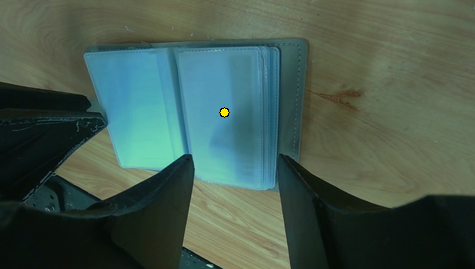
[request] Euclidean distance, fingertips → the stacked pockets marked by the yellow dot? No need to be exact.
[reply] around 31 millimetres
